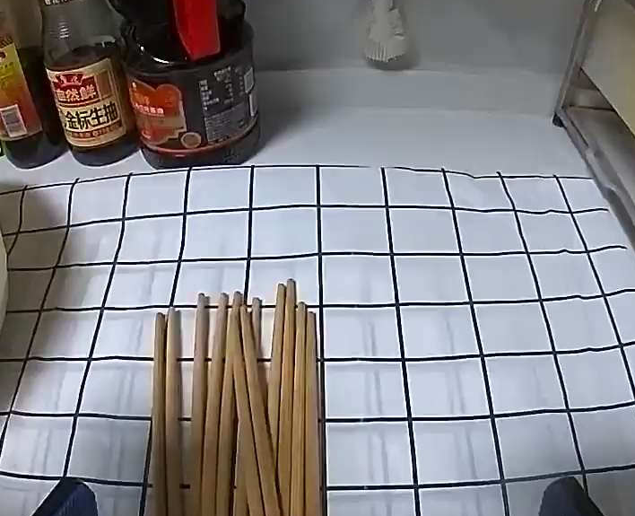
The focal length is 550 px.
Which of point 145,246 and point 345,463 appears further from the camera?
point 145,246

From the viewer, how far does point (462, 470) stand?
0.27 m

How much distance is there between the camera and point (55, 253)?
14.78 inches

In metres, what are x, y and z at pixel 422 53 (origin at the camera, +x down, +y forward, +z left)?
(-0.188, 0.471, -0.094)

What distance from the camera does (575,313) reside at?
327 millimetres

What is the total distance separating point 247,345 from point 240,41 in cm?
22.0

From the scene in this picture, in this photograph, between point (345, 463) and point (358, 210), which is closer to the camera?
point (345, 463)

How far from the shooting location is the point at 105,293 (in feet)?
1.14

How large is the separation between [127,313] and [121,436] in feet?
0.28

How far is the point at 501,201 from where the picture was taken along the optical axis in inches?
15.40

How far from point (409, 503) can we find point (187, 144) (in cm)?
29.7

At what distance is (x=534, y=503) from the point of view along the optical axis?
251 mm

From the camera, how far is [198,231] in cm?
38.0

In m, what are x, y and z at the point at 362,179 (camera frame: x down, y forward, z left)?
(-0.057, 0.396, -0.032)

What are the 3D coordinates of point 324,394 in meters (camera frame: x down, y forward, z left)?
(0.075, 0.299, -0.004)

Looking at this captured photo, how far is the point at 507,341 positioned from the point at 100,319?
0.26 metres

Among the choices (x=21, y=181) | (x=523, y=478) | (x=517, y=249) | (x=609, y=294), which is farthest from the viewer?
(x=21, y=181)

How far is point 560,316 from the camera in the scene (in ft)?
1.07

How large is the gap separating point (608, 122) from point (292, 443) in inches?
16.60

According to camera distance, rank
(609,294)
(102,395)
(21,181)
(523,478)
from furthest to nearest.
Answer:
(21,181) > (609,294) > (102,395) > (523,478)

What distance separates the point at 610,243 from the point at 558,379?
0.12 metres

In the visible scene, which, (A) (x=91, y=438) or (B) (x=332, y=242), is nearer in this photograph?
(A) (x=91, y=438)

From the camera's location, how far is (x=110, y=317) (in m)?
0.34
